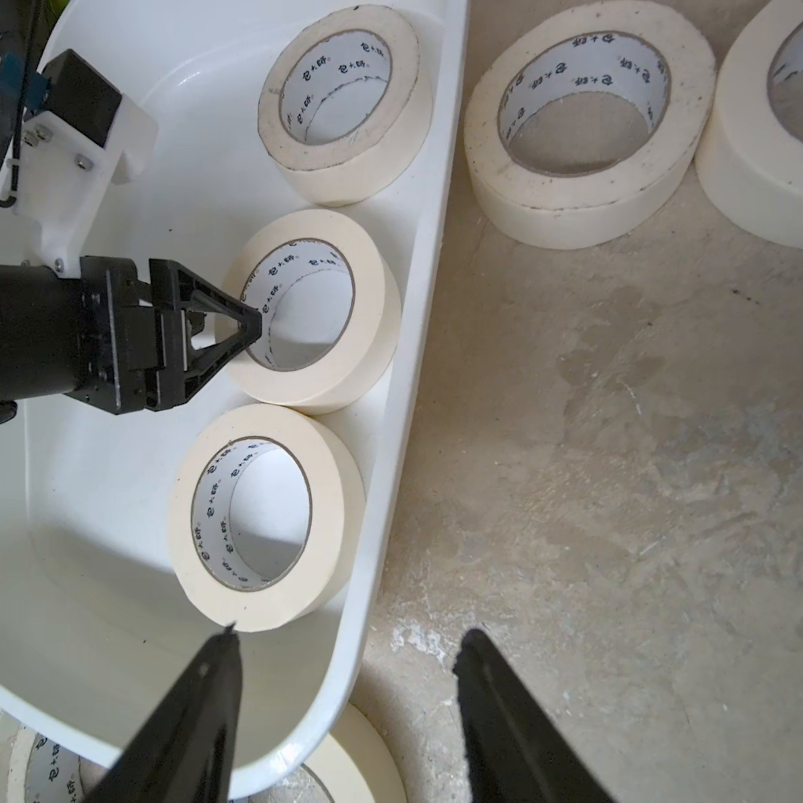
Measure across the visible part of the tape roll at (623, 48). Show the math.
True span ≈ 11.8 cm
Edge pixels: (520, 38), (661, 204)
Span in pixels = sqrt((661 - 520)^2 + (204 - 38)^2) = 218 px
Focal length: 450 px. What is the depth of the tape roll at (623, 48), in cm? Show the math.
Distance from the camera = focal length * true span / span in pixels = 450 * 11.8 / 218 = 24.4 cm
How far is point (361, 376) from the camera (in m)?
0.263
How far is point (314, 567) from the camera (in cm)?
23.4
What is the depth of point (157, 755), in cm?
6.4
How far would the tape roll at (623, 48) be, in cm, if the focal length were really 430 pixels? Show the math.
Distance from the camera = focal length * true span / span in pixels = 430 * 11.8 / 218 = 23.3 cm
